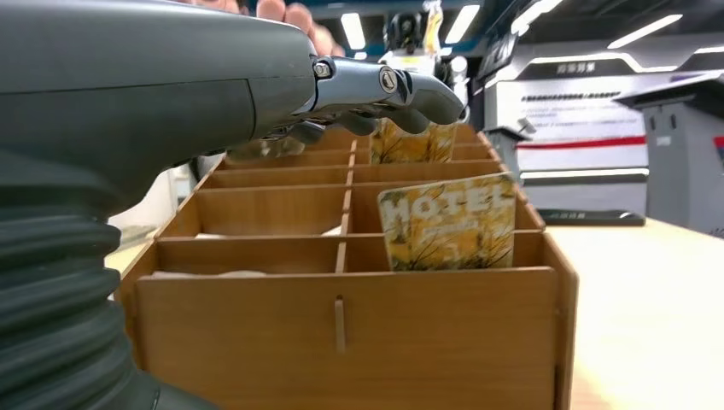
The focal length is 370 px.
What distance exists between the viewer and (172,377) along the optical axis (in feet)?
0.535

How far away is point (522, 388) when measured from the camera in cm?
15.7

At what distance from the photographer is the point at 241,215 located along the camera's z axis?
22.5 centimetres

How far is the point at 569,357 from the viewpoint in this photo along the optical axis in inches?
5.96

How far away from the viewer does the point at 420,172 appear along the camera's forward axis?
232 millimetres

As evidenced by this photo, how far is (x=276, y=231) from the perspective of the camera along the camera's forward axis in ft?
0.740

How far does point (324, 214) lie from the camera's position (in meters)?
0.222

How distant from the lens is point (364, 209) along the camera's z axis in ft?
0.720

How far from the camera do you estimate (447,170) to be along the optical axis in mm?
230
